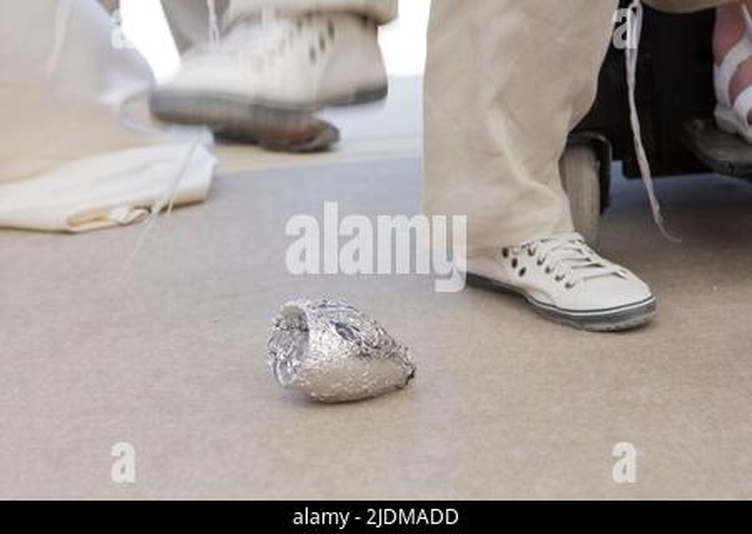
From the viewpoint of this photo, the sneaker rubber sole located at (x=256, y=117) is 6.7 feet away.
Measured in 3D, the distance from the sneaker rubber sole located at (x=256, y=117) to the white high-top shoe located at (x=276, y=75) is 0.2 feet.
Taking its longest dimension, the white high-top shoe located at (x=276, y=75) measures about 0.9 feet.
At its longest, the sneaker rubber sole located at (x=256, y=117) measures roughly 0.9 feet.
